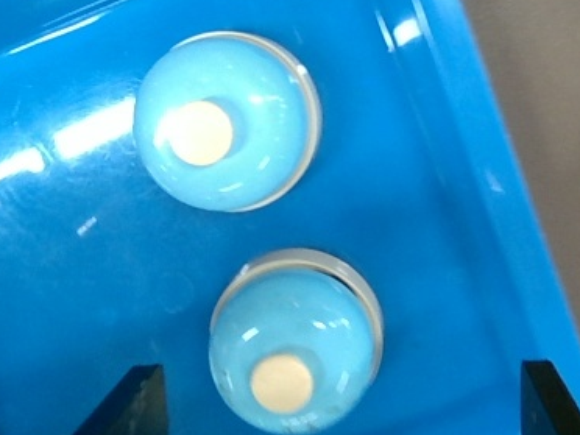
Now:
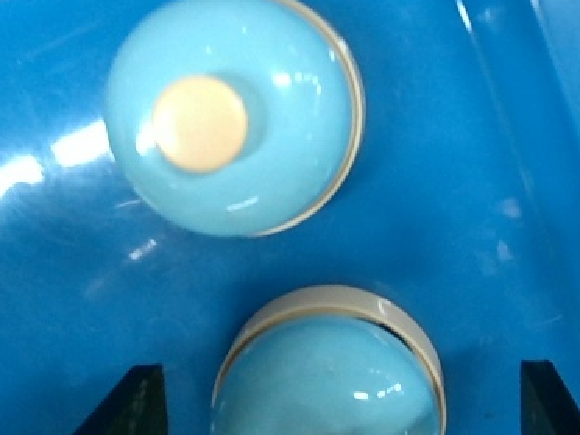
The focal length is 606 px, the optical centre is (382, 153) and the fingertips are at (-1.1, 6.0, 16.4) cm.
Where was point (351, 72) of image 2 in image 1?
[307, 89]
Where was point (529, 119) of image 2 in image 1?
[437, 123]
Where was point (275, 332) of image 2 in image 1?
[256, 281]
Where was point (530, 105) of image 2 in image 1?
[437, 114]
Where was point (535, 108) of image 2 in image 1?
[439, 116]
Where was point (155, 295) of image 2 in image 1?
[165, 255]
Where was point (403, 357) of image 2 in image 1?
[348, 300]
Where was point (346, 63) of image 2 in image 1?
[303, 83]
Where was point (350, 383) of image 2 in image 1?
[310, 316]
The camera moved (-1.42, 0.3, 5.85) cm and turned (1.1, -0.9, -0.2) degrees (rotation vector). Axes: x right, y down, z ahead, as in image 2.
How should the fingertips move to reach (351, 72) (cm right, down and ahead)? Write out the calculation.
In image 1: (307, 89)
Lens distortion: small
Without the rotation = (307, 89) rotated by (-1.1, 0.9, 0.2) degrees = (317, 101)
Parallax in x = 317 − 351 = -34 px
Pixels from centre = 317 − 382 = -65 px
Depth = (focal length × move right − pixels from centre × move ahead) ÷ parallax = (606 × (-1.42) − (-65) × 5.85) ÷ (-34) = (-860.52 − (-380.25)) ÷ (-34) = -480.27 ÷ (-34) = 14.1 cm
Right of the camera = (x − centre x) × depth ÷ focal length = (351 − 382) × 14.1 ÷ 606 = -0.7 cm
Down from the camera = (y − centre y) × depth ÷ focal length = (72 − 153) × 14.1 ÷ 606 = -1.9 cm
Offset = (right, down, depth) − fingertips = (-0.7, -1.9, 14.1) − (-1.1, 6.0, 16.4) = (0.4, -7.9, -2.3) cm
Between the fingers? no
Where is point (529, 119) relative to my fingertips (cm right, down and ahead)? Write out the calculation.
In image 1: (437, 123)
Lens distortion: small
Without the rotation = (437, 123) rotated by (-1.1, 0.9, 0.2) degrees = (447, 135)
Parallax in x = 447 − 529 = -82 px
Pixels from centre = 447 − 382 = 65 px
Depth = (focal length × move right − pixels from centre × move ahead) ÷ parallax = (606 × (-1.42) − 65 × 5.85) ÷ (-82) = (-860.52 − 380.25) ÷ (-82) = -1240.77 ÷ (-82) = 15.1 cm
Right of the camera = (x − centre x) × depth ÷ focal length = (529 − 382) × 15.1 ÷ 606 = 3.7 cm
Down from the camera = (y − centre y) × depth ÷ focal length = (119 − 153) × 15.1 ÷ 606 = -0.8 cm
Offset = (right, down, depth) − fingertips = (3.7, -0.8, 15.1) − (-1.1, 6.0, 16.4) = (4.8, -6.8, -1.3) cm
Between the fingers? no
